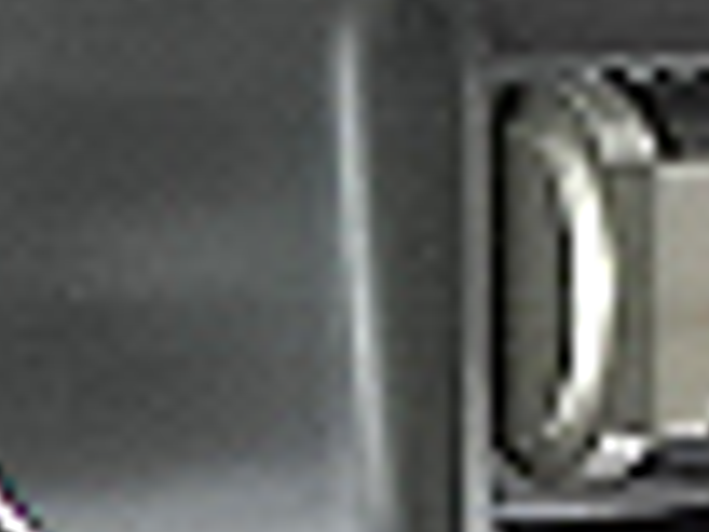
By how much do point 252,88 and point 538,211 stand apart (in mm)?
103

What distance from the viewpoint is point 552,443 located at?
350 mm

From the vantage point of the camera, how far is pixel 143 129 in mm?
390

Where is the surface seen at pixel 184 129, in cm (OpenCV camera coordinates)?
(-5.4, -4.2, 39.3)

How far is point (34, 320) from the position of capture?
1.231ft

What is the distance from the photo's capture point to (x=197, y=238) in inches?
15.45

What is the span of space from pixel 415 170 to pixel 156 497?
132mm

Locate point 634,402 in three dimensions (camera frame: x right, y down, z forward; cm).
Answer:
(7.7, 3.8, 33.5)

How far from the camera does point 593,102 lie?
1.190 ft

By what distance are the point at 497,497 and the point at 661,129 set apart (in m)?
0.155

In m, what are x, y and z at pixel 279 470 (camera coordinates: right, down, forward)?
(-0.024, 0.067, 0.394)

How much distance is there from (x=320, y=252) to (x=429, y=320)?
4.3cm

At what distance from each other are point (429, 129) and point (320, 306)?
0.067 meters

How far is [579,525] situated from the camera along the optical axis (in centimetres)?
45.1

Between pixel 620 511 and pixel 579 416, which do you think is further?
pixel 620 511

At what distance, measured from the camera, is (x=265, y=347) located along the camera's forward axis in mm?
396

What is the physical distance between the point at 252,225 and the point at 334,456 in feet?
0.263

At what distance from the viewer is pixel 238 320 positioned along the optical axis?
1.292 ft

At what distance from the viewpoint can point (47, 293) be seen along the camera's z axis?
1.237 ft
